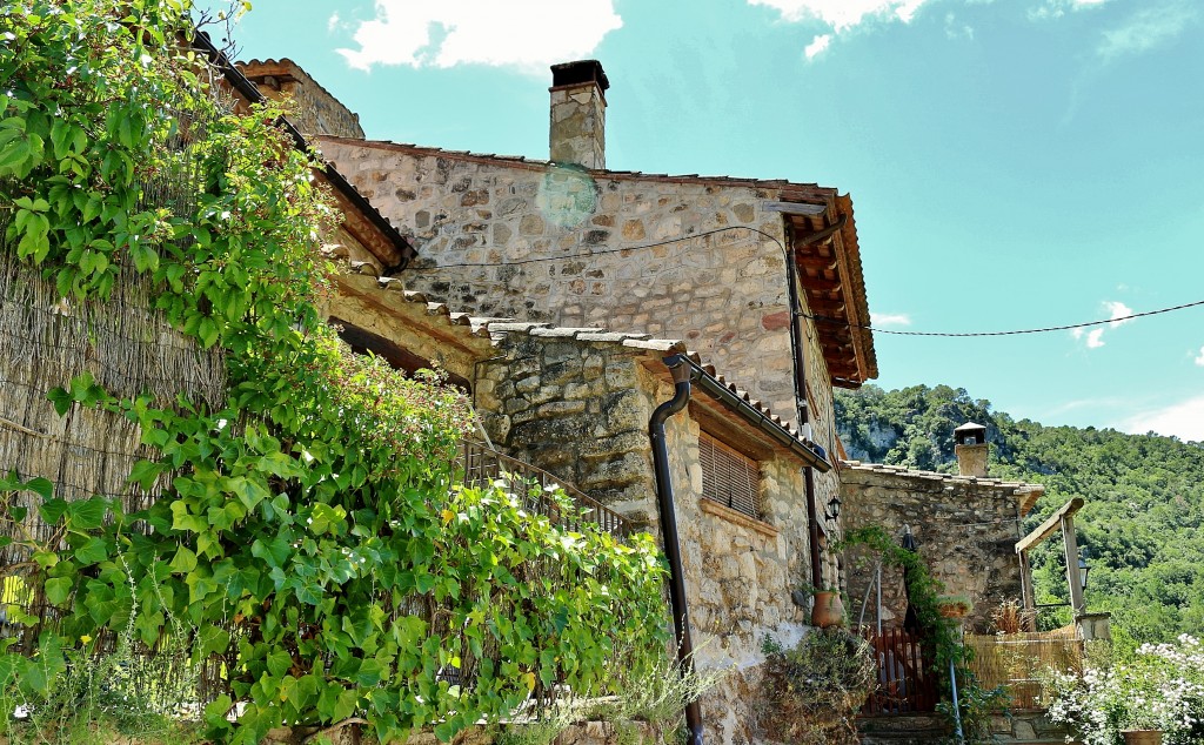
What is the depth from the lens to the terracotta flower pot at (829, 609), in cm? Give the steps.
Edges: (827, 590), (827, 627)
Actual span across the view ≈ 32.7 cm
Span in pixels = 627 − 590 = 37 px
Focal length ≈ 1010 px
Distance from the camera = focal length × actual span / span in pixels = 1010 × 32.7 / 37 = 892.6 cm
